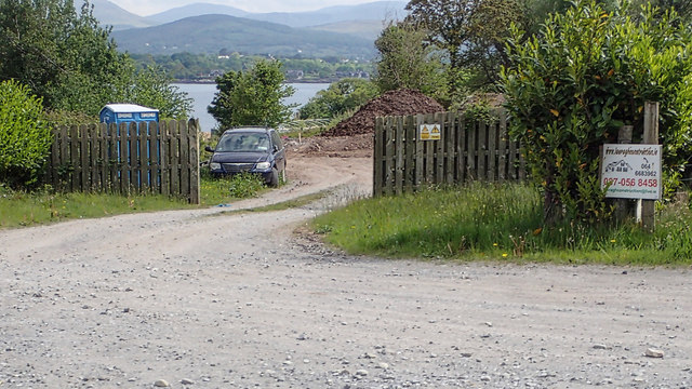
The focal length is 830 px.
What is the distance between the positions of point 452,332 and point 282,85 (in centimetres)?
3411

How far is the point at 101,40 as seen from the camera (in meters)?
49.5

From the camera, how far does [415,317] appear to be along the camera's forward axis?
23.9 ft

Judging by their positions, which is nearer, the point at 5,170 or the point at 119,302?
the point at 119,302

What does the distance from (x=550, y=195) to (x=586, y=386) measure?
5666 millimetres

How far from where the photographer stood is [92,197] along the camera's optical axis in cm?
1861

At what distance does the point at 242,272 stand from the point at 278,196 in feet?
44.2

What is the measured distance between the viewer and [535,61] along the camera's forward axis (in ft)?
35.0

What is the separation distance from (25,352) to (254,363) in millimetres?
1814

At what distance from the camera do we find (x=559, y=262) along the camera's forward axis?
31.0 feet

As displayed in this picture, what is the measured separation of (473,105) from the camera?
17.4 metres

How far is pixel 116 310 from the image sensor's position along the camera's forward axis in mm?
7758

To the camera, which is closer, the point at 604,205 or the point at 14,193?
the point at 604,205

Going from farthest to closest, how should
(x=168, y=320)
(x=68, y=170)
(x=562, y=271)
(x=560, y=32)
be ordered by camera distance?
(x=68, y=170), (x=560, y=32), (x=562, y=271), (x=168, y=320)

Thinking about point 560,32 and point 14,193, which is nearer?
point 560,32

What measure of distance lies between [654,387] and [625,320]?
178 centimetres

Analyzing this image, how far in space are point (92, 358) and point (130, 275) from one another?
146 inches

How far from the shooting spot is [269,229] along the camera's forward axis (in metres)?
14.1

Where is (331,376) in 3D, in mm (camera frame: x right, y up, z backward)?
(-98, -1227, -5621)

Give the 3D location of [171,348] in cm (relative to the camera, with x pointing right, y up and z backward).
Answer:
(-134, -118, -641)

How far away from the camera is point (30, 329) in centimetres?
706

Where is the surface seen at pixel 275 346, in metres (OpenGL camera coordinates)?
(-0.54, -1.16, -6.39)

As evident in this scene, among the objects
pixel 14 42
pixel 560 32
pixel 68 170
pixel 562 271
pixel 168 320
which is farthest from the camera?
pixel 14 42
